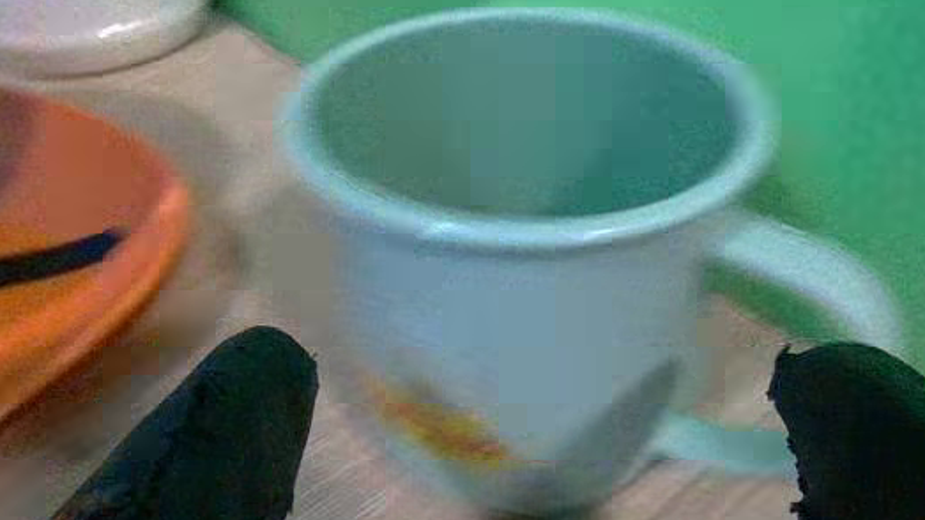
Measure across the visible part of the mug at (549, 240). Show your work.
True size ≈ 11.6 cm
Edge pixels: (413, 17), (684, 459)
Apparent size = √((684 - 413)² + (459 - 17)²) = 518 px
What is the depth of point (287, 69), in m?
0.311
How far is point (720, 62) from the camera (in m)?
0.145
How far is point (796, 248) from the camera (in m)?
0.136
